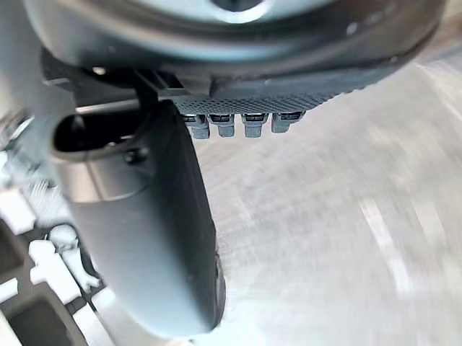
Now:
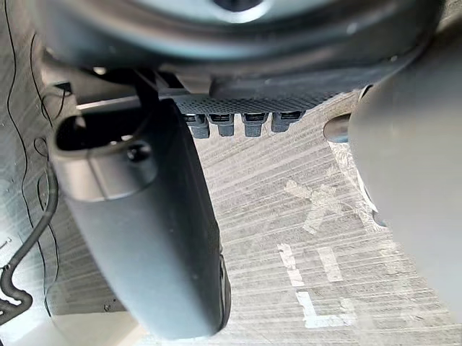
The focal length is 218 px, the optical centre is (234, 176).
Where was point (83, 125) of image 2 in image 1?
on the gripper
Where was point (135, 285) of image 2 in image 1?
on the gripper
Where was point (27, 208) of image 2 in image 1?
hidden
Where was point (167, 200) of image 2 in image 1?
on the gripper
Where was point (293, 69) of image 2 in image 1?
on the gripper
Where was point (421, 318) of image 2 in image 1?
out of view
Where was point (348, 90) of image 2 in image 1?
on the gripper
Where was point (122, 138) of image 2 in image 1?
on the gripper
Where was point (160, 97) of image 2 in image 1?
on the gripper
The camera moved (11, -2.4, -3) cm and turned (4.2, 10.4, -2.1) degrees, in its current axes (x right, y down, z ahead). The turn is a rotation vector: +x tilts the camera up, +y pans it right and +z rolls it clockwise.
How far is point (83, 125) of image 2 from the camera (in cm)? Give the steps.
In image 1: it moves with the camera, so can't triangulate
Estimated depth ≈ 5.2 cm
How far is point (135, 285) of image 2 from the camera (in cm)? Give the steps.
In image 1: it moves with the camera, so can't triangulate
Estimated depth ≈ 5.7 cm
